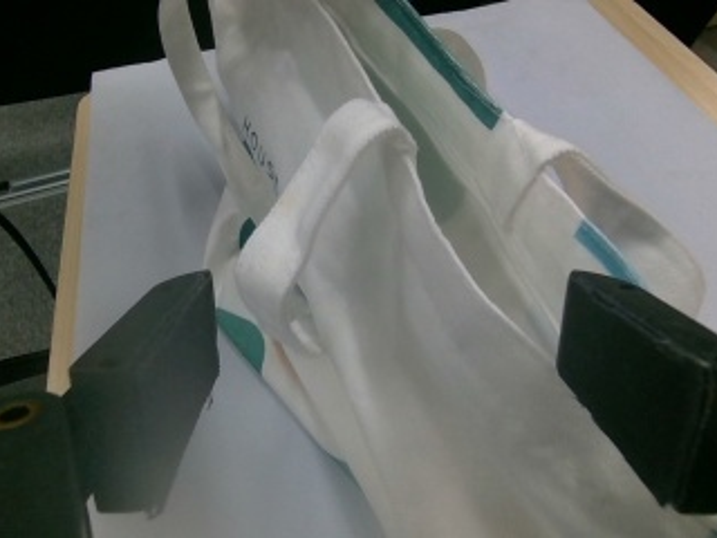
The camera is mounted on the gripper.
Query: Which is nearer in depth, the spot at column 75, row 272 or the spot at column 500, row 119?
Result: The spot at column 500, row 119.
Query: The spot at column 709, row 162 is how far from the camera, in centimetres?
Result: 36.6 centimeters.
Query: Estimate how far from the lens the spot at column 113, row 97 is. Answer in centimetres.
Result: 43.8 centimeters.
Query: Please determine how far apart the spot at column 209, row 498 and the spot at column 709, row 162 are. Answer in centimetres.
Result: 40.8 centimeters.
Query: Does the spot at column 606, row 191 fall at a range of less than 8.8 centimeters from the camera? Return a boolean.
Result: False
Query: The spot at column 209, row 498 — depth, in centimetres?
Result: 24.7 centimeters.
Query: Is the spot at column 124, row 433 nearer than 3 centimeters to the camera or not? Return a boolean.
Result: False
